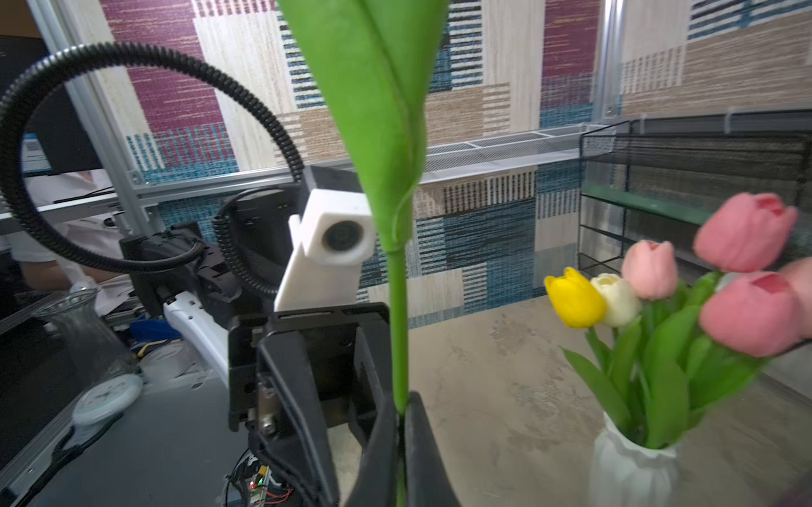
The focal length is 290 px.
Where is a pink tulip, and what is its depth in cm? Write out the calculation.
Pixel: (649, 263)
Edges: (649, 241), (649, 299)
Size in the image = 299 - 241 = 58 px
Actual size ≈ 4.3 cm
Depth = focal length * actual size / size in the image = 290 * 4.3 / 58 = 21.5 cm
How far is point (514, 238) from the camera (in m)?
0.766
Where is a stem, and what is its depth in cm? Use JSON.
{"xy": [401, 331], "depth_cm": 8.2}
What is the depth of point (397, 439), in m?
0.078
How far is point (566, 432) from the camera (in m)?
0.440
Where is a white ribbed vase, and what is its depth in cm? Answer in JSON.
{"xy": [632, 476], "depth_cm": 24.4}
